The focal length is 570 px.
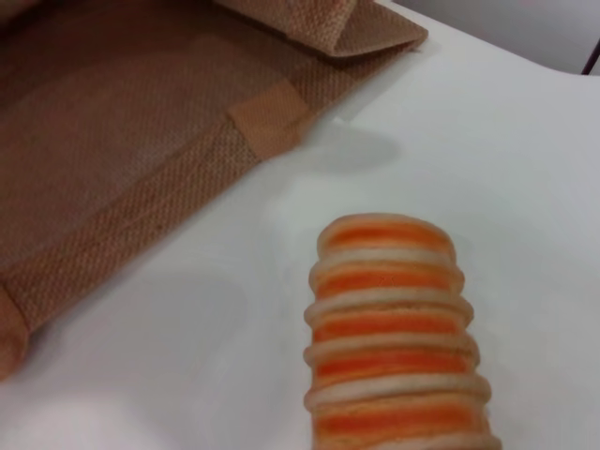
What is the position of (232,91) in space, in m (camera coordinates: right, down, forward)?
(-0.036, -0.066, 0.280)

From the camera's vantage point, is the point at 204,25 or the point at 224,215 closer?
the point at 224,215

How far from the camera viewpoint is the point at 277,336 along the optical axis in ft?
0.732

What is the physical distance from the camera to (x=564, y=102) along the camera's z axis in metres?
0.286

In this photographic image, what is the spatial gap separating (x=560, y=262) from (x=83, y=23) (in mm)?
265

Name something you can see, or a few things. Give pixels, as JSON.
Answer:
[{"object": "bread", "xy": [394, 337]}]

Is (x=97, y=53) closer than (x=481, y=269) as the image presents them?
No

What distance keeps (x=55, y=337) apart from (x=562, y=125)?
247 mm

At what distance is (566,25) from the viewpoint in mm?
315

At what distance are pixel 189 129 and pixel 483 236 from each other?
0.465 feet

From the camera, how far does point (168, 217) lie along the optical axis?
0.246 meters

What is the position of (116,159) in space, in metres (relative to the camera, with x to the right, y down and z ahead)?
(-0.086, -0.030, 0.260)

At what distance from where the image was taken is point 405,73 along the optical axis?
29.6 cm

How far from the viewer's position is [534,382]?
21.4 cm

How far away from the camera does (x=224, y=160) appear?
26.1cm

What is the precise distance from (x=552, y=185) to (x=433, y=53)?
9.6 centimetres

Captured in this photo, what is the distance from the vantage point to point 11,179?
0.254 metres
